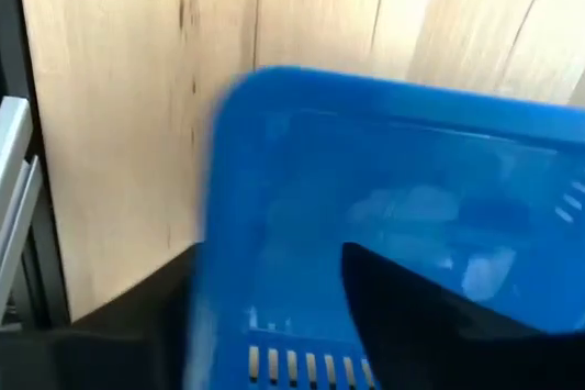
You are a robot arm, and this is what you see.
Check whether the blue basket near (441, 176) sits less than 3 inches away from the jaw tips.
Yes.

